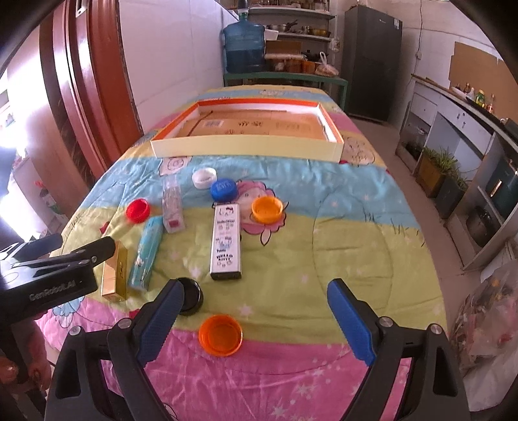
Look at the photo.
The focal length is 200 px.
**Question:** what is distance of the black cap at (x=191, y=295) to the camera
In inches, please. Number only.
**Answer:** 5.6

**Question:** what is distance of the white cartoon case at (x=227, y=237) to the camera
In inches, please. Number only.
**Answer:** 6.9

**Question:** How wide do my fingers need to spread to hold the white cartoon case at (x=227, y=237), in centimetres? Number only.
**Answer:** 2.5

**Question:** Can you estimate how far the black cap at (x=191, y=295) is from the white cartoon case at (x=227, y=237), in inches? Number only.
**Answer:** 2.3

